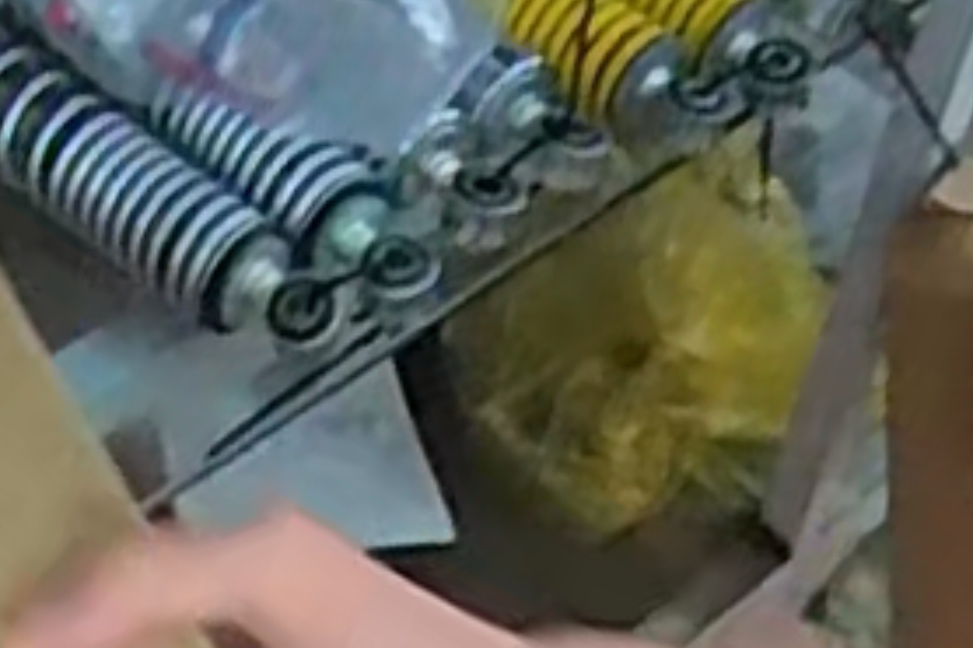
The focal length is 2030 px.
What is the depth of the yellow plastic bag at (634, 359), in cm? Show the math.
Opposite edges: (473, 441), (805, 229)
True span ≈ 22.0 cm
Span in pixels = √((805 - 473)² + (441 - 229)²) = 394 px
Depth = focal length × true span / span in pixels = 2030 × 22.0 / 394 = 113.4 cm
